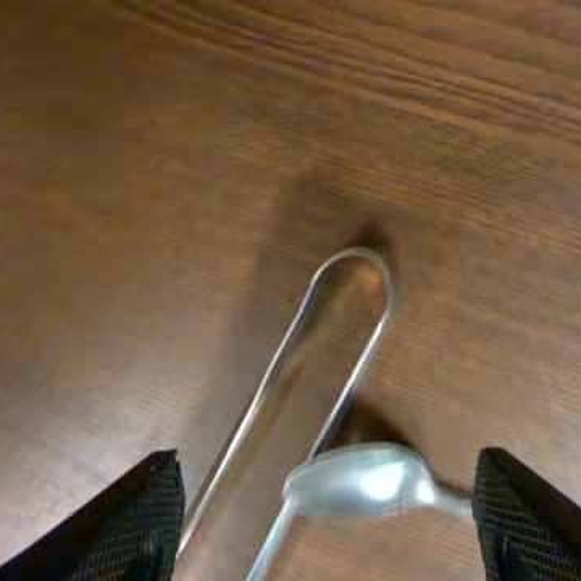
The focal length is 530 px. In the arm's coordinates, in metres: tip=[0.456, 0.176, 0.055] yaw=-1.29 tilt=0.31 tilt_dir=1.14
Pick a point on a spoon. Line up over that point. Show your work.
Spoon: at (368, 481)
Where the gripper would land: (378, 357)
Error right in the image ≈ 0.000 m
Error up in the image ≈ -0.034 m
Image right, in the arm's axes = (cos(yaw), sin(yaw)) = (cos(-1.29), sin(-1.29)) = (0.277, -0.961)
Image up, in the arm's axes = (-sin(yaw), cos(yaw)) = (0.961, 0.277)
Move = error right * image right + error up * image up = 0.000 * (0.277, -0.961) + (-0.034) * (0.961, 0.277) = (-0.033, -0.009) m
New position = tip + move = (0.456, 0.176) + (-0.033, -0.009) = (0.423, 0.167) m
Distance to move = sqrt((-0.033)^2 + (-0.009)^2) = 0.034 m
Lined up before the move (within 0.02 m)? 0.034 >= 0.02, so no
